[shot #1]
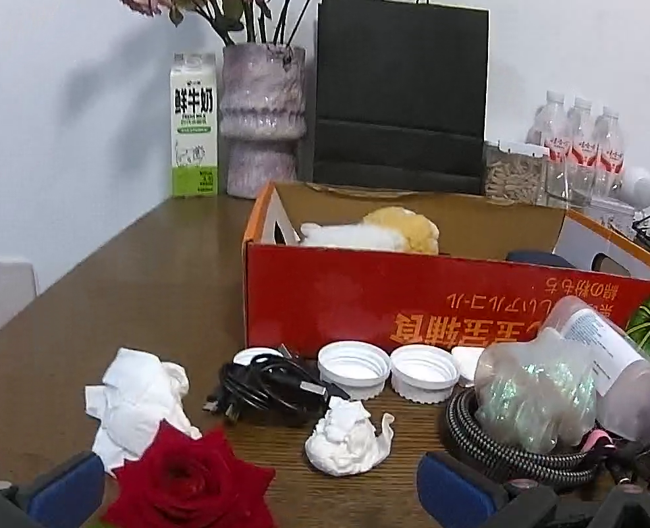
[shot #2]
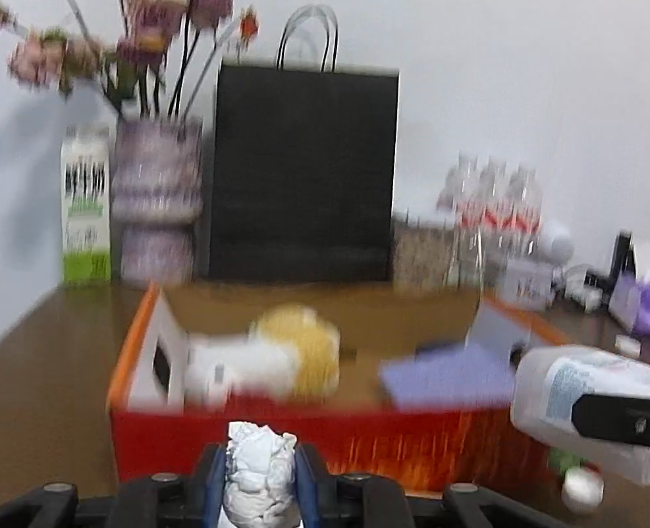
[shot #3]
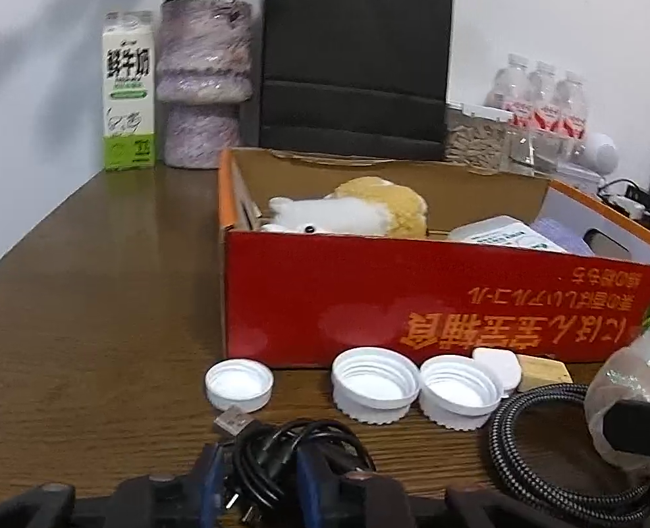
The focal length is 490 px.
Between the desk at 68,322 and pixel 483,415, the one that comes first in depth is pixel 483,415.
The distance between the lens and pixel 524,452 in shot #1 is 20 cm.
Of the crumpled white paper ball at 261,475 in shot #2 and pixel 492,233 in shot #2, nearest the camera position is the crumpled white paper ball at 261,475 in shot #2.
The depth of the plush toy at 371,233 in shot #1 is 40 cm.
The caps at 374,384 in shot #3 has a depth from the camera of 21 cm.
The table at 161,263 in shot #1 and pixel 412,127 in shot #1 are 44 cm apart.
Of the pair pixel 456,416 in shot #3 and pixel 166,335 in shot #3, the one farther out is pixel 166,335 in shot #3.
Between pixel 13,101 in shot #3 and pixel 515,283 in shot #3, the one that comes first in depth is pixel 515,283 in shot #3.
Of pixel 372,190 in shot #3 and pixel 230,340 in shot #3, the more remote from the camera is pixel 372,190 in shot #3.
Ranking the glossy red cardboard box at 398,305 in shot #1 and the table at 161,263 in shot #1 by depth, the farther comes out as the table.
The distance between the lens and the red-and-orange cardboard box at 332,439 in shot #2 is 23 cm.
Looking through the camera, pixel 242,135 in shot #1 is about 71 cm away.
